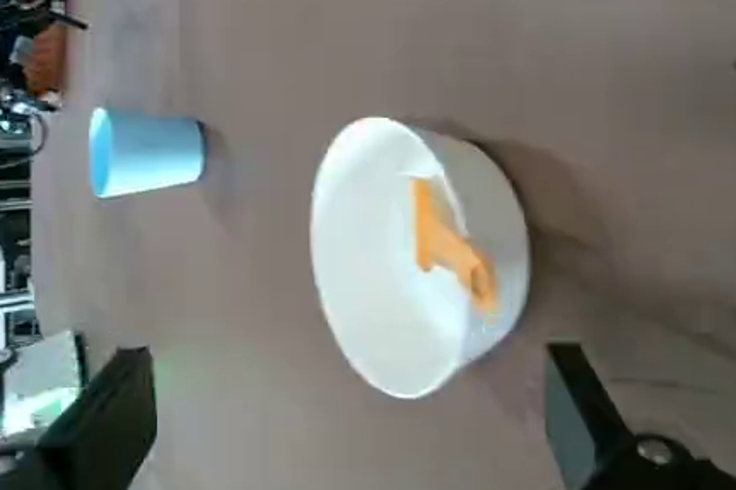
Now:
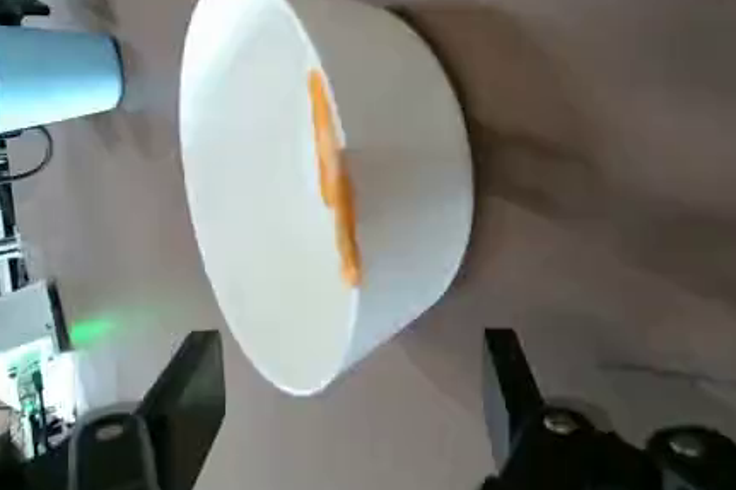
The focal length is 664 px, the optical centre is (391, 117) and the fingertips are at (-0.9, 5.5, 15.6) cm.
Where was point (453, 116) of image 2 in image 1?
[520, 219]
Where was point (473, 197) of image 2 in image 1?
[530, 273]
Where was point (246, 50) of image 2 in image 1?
[366, 164]
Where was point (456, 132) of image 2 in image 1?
[522, 230]
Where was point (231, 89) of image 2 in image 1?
[351, 188]
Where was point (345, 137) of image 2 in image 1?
[467, 231]
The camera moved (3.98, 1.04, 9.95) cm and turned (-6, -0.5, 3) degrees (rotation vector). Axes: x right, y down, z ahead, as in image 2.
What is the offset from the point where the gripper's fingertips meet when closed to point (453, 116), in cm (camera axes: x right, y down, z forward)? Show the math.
Match in image 1: (520, 219)
Lens distortion: small
Without the rotation = (520, 219) rotated by (6, 0.5, -3) degrees = (528, 142)
Shift in x = 528 − 453 = 75 px
Pixels from centre = 528 − 391 = 137 px
Depth = (focal length × move right − pixels from centre × move ahead) / shift = (664 × 3.98 − 137 × 9.95) / 75 = (2642.72 − 1363.15) / 75 = 1279.57 / 75 = 17.1 cm
Right of the camera = (x − centre x) × depth / focal length = (453 − 391) × 17.1 / 664 = 1.6 cm
Down from the camera = (y − centre y) × depth / focal length = (116 − 117) × 17.1 / 664 = 0.0 cm
Offset = (right, down, depth) − fingertips = (1.6, 0.0, 17.1) − (-0.9, 5.5, 15.6) = (2.5, -5.5, 1.5) cm
Between the fingers? no
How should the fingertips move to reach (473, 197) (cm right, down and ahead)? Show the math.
Match in image 1: (530, 273)
Lens distortion: small
Without the rotation = (530, 273) rotated by (6, 0.5, -3) degrees = (540, 194)
Shift in x = 540 − 473 = 67 px
Pixels from centre = 540 − 391 = 149 px
Depth = (focal length × move right − pixels from centre × move ahead) / shift = (664 × 3.98 − 149 × 9.95) / 67 = (2642.72 − 1482.55) / 67 = 1160.17 / 67 = 17.3 cm
Right of the camera = (x − centre x) × depth / focal length = (473 − 391) × 17.3 / 664 = 2.1 cm
Down from the camera = (y − centre y) × depth / focal length = (197 − 117) × 17.3 / 664 = 2.1 cm
Offset = (right, down, depth) − fingertips = (2.1, 2.1, 17.3) − (-0.9, 5.5, 15.6) = (3.0, -3.4, 1.7) cm
Between the fingers? no
